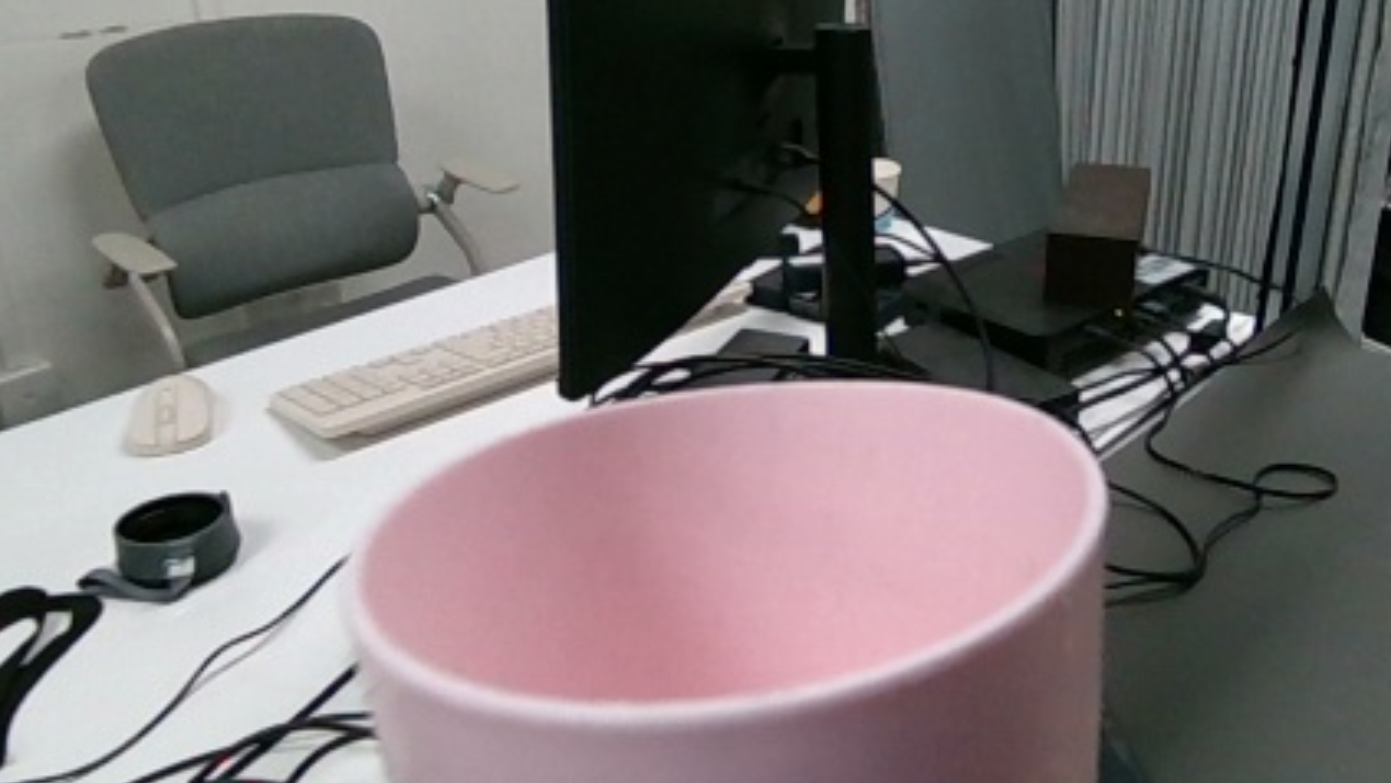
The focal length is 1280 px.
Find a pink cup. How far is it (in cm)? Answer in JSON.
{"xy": [734, 666], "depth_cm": 15.3}
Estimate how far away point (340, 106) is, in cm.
211.0
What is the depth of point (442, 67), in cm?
244.3
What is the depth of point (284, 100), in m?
2.043
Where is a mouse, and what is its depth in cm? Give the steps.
Position in the image: (179, 409)
Opposite edges: (133, 416), (215, 416)
Size in pixels = 215 - 133 = 82 px
Actual size ≈ 6.6 cm
Depth = focal length × actual size / size in pixels = 1280 × 6.6 / 82 = 103.0 cm
